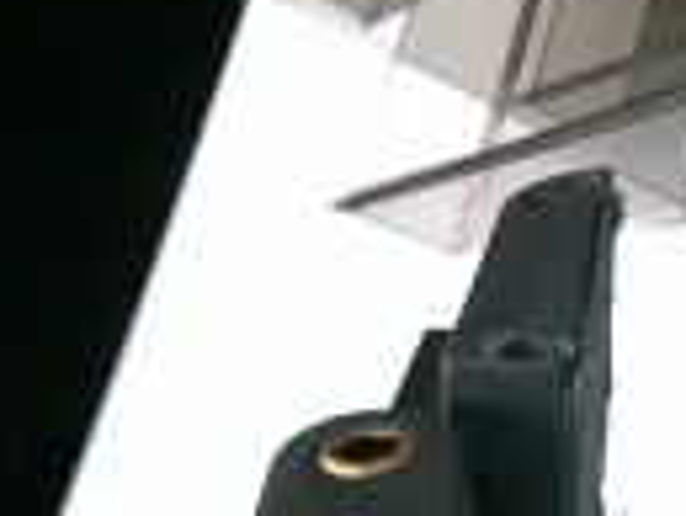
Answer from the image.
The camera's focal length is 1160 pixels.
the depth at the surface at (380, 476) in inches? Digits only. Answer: 2.7
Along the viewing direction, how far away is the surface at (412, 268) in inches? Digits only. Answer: 14.3
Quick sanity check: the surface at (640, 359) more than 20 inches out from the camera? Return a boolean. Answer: false
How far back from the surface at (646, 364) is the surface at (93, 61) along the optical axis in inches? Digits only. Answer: 39.6
